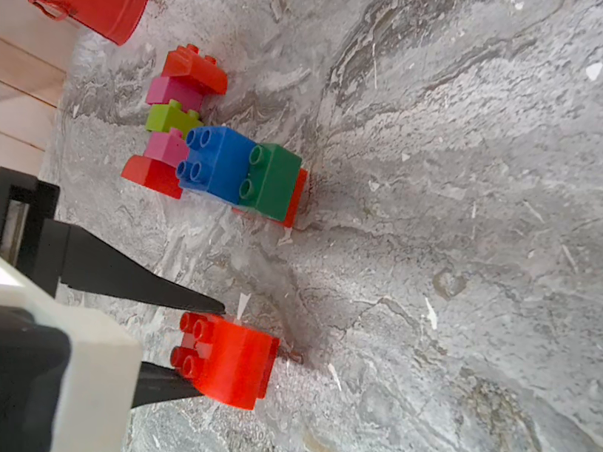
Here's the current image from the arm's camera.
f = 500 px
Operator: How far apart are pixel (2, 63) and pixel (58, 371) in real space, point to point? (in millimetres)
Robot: Around 737mm, point to point.
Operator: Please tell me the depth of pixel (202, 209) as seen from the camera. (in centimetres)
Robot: Its depth is about 36.3cm.
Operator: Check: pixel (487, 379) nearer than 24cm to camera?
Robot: Yes.
